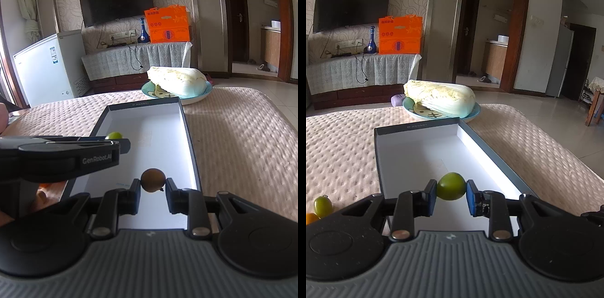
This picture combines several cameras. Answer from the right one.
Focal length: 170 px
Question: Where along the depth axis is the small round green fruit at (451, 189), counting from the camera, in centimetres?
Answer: The depth is 14 centimetres.

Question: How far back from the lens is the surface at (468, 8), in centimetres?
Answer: Around 242 centimetres.

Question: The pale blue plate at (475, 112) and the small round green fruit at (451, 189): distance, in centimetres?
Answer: That's roughly 31 centimetres.

